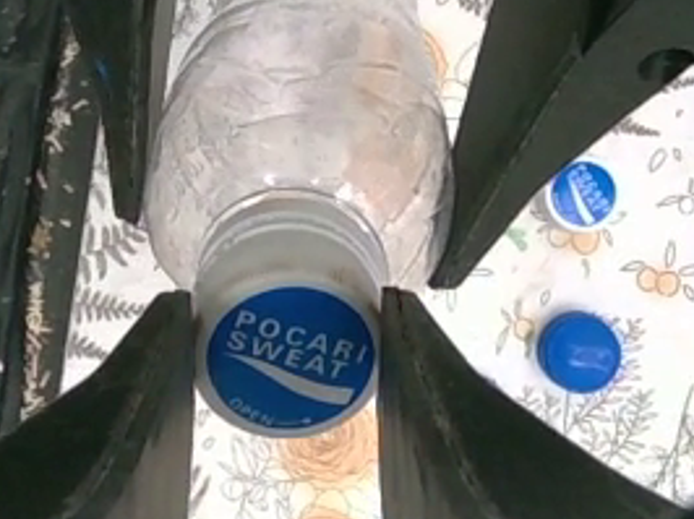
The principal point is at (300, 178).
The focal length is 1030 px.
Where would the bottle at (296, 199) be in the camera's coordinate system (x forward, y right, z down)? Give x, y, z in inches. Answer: (6.6, 0.0, 0.1)
